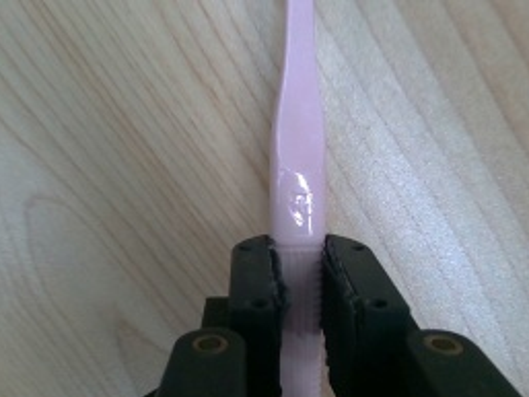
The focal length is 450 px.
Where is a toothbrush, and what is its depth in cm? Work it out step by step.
Pixel: (297, 163)
Edge pixels: (274, 246), (322, 246)
Apparent span = 322 − 274 = 48 px
Physical span ≈ 1.0 cm
Depth = focal length × physical span ÷ apparent span = 450 × 1.0 ÷ 48 = 9.4 cm
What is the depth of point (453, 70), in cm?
11.9
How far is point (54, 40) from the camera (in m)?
0.120
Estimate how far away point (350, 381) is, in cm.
7.7
